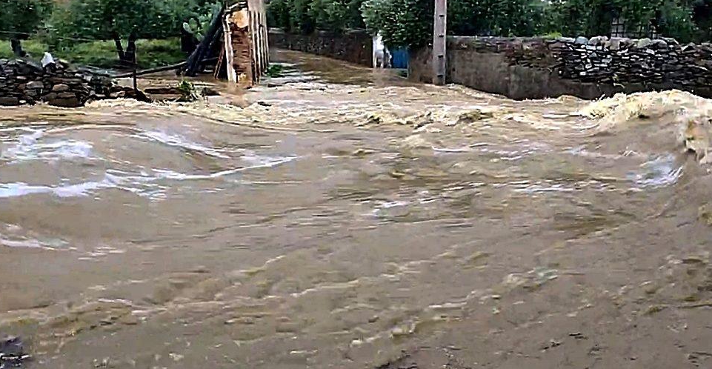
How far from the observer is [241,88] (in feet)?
45.7

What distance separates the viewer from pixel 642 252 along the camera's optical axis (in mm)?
4271

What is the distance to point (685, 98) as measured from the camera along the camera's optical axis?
10.5 metres

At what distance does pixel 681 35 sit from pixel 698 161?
934 centimetres

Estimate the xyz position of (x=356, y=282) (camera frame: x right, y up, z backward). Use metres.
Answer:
(0.00, -0.50, -3.78)

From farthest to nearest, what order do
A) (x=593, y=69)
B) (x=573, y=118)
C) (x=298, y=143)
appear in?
1. (x=593, y=69)
2. (x=573, y=118)
3. (x=298, y=143)

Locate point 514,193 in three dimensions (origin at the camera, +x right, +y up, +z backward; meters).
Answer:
(1.22, -0.07, -5.61)

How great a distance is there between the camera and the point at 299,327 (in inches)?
128

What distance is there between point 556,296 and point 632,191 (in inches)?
97.3

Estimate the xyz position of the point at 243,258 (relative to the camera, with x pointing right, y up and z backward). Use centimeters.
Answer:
(-62, -41, -411)

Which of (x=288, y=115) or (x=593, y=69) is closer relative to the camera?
(x=288, y=115)

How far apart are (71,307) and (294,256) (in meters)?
1.22

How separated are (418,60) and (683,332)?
1317 cm

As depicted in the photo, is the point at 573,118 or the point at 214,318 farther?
the point at 573,118

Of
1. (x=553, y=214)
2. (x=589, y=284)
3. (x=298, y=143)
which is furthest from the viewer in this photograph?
(x=298, y=143)

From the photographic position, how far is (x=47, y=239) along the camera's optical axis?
14.4ft

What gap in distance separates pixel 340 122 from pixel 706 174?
4.36 metres

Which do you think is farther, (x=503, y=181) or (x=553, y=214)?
(x=503, y=181)

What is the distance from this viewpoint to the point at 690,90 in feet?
39.5

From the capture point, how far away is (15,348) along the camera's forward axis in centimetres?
301

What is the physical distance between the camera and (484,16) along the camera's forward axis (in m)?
15.6

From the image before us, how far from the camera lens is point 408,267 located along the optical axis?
4.00 m

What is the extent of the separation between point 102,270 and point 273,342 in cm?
127
